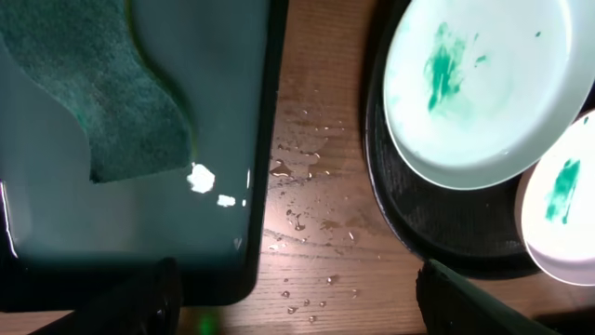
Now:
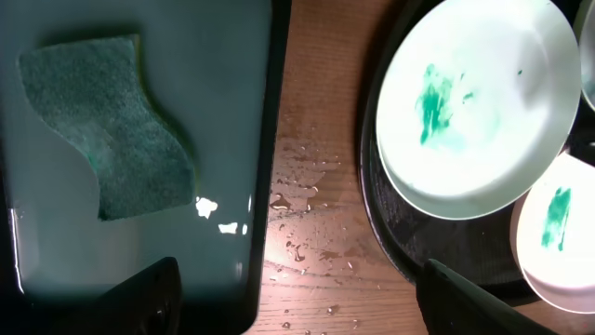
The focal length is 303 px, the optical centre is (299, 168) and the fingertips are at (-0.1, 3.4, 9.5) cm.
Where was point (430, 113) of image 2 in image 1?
[440, 76]
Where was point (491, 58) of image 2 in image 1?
[508, 17]
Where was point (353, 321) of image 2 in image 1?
[353, 291]
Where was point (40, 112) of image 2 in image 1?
[21, 63]
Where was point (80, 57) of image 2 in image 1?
[61, 0]
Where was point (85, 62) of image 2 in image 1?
[68, 7]
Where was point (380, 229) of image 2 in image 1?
[384, 199]
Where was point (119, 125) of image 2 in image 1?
[109, 80]
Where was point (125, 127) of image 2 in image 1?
[115, 82]
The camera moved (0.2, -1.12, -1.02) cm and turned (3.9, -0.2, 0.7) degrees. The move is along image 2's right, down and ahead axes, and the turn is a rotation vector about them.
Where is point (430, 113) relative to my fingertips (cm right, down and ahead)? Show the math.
Match in image 1: (440, 76)
Lens distortion: small
Without the rotation = (440, 76) rotated by (-3.9, 0.2, -0.7) degrees = (438, 96)
Parallax in y = 96 - 113 = -17 px
Pixels from centre = 96 - 168 = -72 px
Depth = (focal length * move down - pixels from centre * move ahead) / parallax = (303 * (-1.12) - (-72) * (-1.02)) / (-17) = (-339.36 - 73.44) / (-17) = -412.8 / (-17) = 24.3 cm
Right of the camera = (x - centre x) * depth / focal length = (430 - 299) * 24.3 / 303 = 10.5 cm
Down from the camera = (y - centre y) * depth / focal length = (113 - 168) * 24.3 / 303 = -4.4 cm
From the fingertips = (right, down, depth) - fingertips = (10.5, -4.4, 24.3) - (-0.1, 3.4, 9.5) = (10.6, -7.8, 14.8) cm
Between the fingers? no
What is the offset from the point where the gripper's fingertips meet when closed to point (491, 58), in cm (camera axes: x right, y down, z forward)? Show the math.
Match in image 1: (508, 17)
Lens distortion: small
Without the rotation = (508, 17) rotated by (-3.9, 0.2, -0.7) degrees = (501, 39)
Parallax in y = 39 - 58 = -19 px
Pixels from centre = 39 - 168 = -129 px
Depth = (focal length * move down - pixels from centre * move ahead) / parallax = (303 * (-1.12) - (-129) * (-1.02)) / (-19) = (-339.36 - 131.58) / (-19) = -470.94 / (-19) = 24.8 cm
Right of the camera ≈ 15.9 cm
Down from the camera ≈ -9.1 cm
From the fingertips = (right, down, depth) - fingertips = (15.9, -9.1, 24.8) - (-0.1, 3.4, 9.5) = (16.0, -12.5, 15.3) cm
Between the fingers? no
